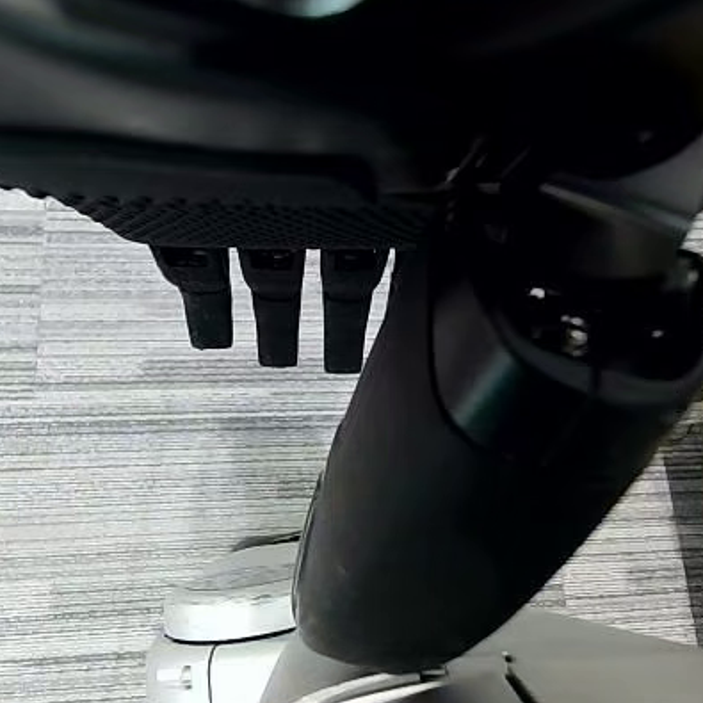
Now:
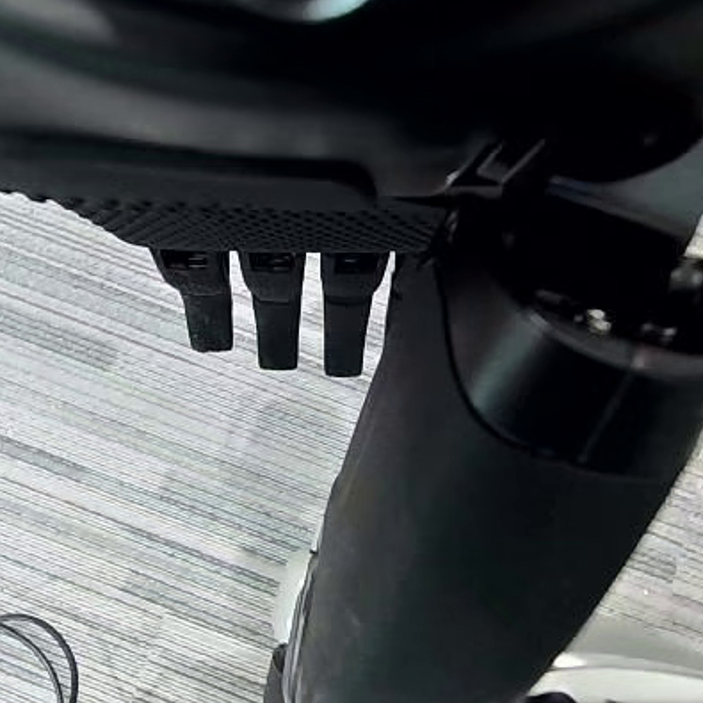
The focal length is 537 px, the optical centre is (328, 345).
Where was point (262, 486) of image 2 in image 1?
[154, 561]
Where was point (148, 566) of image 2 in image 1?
[64, 692]
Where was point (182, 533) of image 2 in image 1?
[87, 643]
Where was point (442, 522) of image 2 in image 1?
on the gripper
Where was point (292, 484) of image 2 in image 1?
[184, 546]
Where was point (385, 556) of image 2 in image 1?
moved
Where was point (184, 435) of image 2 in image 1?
[54, 544]
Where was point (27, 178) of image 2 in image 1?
on the gripper
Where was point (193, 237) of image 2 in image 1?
on the gripper
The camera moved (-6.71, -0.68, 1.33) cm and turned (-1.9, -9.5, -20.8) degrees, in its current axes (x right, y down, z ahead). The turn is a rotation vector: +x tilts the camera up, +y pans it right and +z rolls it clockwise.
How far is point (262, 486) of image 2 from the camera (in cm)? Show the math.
Match in image 1: (154, 561)
Lens distortion: small
Without the rotation = (154, 561) rotated by (1.9, 9.5, 20.8) degrees = (190, 475)
Shift in x = 190 - 262 = -72 px
Pixels from centre = 190 - 328 = -138 px
Depth = (focal length * move right - pixels from centre * move ahead) / shift = (537 * (-6.71) - (-138) * 1.33) / (-72) = (-3603.27 - (-183.54)) / (-72) = -3419.73 / (-72) = 47.5 cm
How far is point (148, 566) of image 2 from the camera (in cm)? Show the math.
Match in image 1: (64, 692)
Lens distortion: small
Without the rotation = (64, 692) rotated by (1.9, 9.5, 20.8) degrees = (78, 553)
Shift in x = 78 - 148 = -70 px
Pixels from centre = 78 - 328 = -250 px
Depth = (focal length * move right - pixels from centre * move ahead) / shift = (537 * (-6.71) - (-250) * 1.33) / (-70) = (-3603.27 - (-332.5)) / (-70) = -3270.77 / (-70) = 46.7 cm
